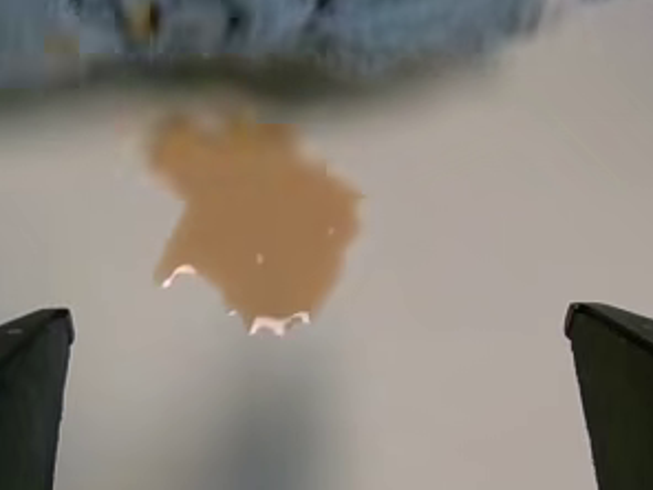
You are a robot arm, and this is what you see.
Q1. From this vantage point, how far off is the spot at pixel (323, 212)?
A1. ~19.8 centimetres

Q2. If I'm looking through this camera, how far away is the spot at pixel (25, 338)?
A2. ~10.7 centimetres

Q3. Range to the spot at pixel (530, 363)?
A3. ~20.1 centimetres

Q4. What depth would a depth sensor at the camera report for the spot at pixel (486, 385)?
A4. ~19.5 centimetres

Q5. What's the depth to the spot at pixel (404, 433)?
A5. ~18.5 centimetres

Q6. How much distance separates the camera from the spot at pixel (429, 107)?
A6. ~21.7 centimetres

